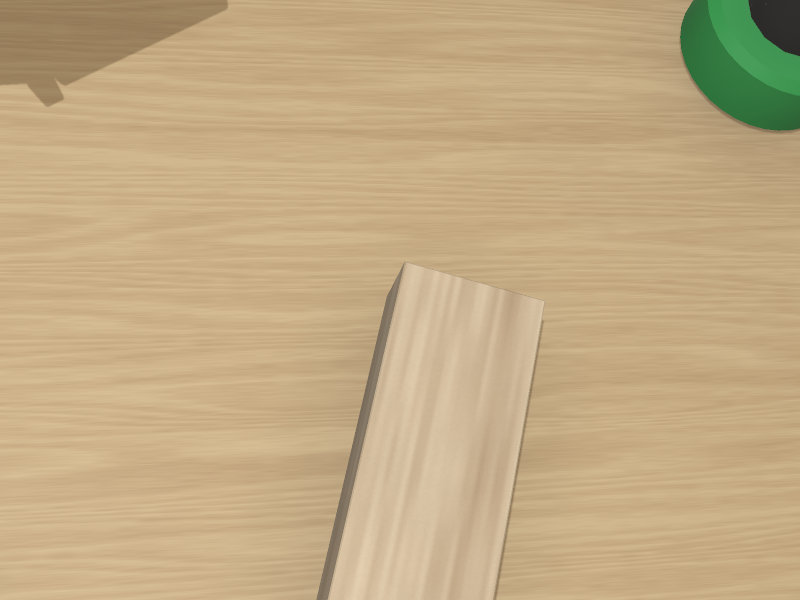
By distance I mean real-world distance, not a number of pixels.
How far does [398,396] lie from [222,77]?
0.153 meters

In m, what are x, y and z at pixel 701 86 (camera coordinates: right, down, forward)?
(0.126, -0.089, 0.506)

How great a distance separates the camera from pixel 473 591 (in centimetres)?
37.9

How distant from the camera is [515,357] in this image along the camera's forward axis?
0.412 metres

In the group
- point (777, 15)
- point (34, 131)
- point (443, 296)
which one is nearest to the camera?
point (443, 296)

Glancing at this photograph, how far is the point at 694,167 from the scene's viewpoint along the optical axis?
497mm

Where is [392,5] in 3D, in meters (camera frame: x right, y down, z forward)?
(-0.003, -0.121, 0.497)

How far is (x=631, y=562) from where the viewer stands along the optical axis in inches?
16.88

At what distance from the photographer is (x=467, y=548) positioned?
38.4 centimetres

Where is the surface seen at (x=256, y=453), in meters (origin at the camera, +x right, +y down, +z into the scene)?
(-0.049, 0.053, 0.416)

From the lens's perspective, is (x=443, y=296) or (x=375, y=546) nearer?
(x=375, y=546)

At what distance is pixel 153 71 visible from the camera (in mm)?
463

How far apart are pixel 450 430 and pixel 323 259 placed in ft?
0.292

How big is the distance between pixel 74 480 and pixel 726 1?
12.28 inches

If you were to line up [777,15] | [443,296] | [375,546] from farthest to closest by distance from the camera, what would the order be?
1. [777,15]
2. [443,296]
3. [375,546]

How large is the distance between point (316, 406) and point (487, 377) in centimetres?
6.3

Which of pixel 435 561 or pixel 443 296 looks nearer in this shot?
pixel 435 561

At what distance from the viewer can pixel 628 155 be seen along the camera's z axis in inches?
19.41

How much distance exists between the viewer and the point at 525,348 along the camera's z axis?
1.358 ft

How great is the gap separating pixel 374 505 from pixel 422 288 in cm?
7.7

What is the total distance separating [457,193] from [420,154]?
21 millimetres

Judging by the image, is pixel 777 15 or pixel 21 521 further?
pixel 777 15

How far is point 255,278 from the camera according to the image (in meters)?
0.440
